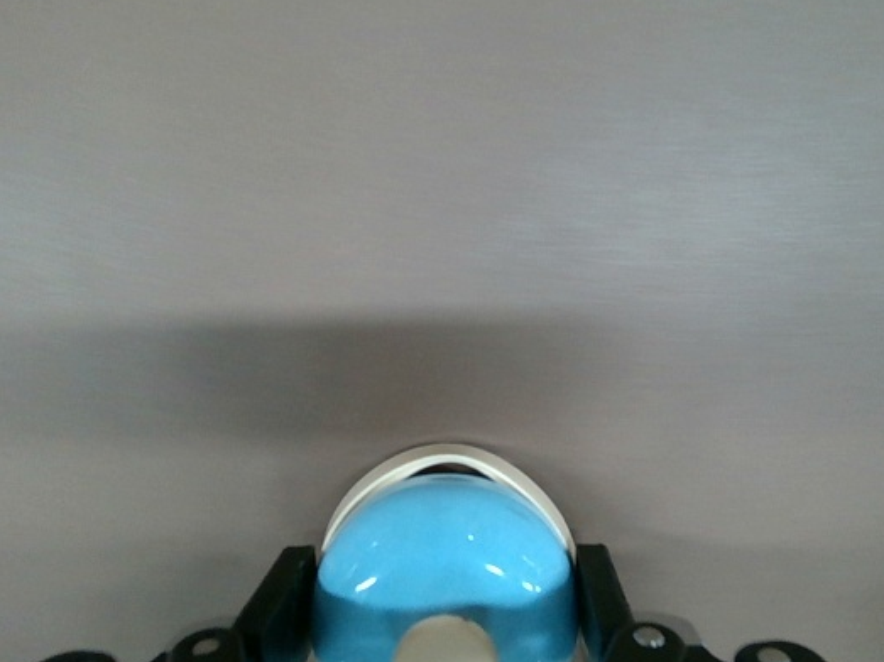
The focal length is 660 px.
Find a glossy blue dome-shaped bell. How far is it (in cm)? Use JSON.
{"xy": [447, 607], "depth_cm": 12.3}
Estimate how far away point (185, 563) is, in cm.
16.7
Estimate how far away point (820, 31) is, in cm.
15.2
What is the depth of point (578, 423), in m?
0.160
